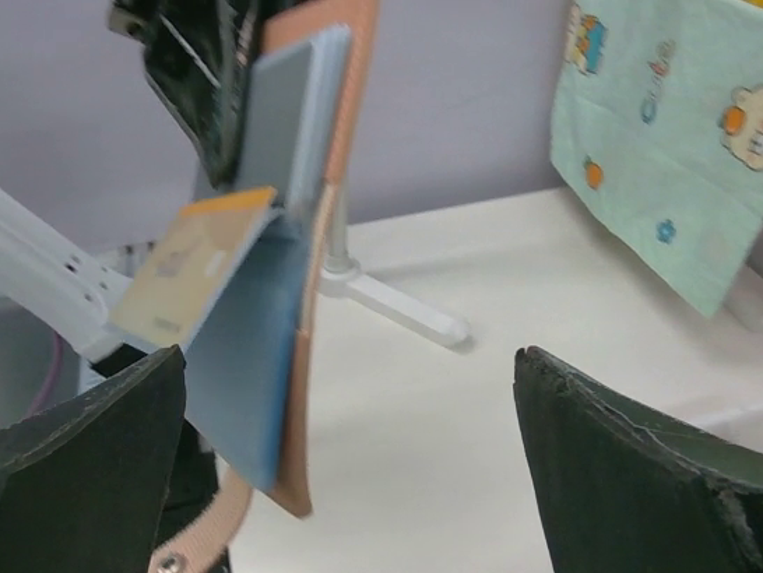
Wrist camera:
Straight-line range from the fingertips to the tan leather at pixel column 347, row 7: 9.9 cm.
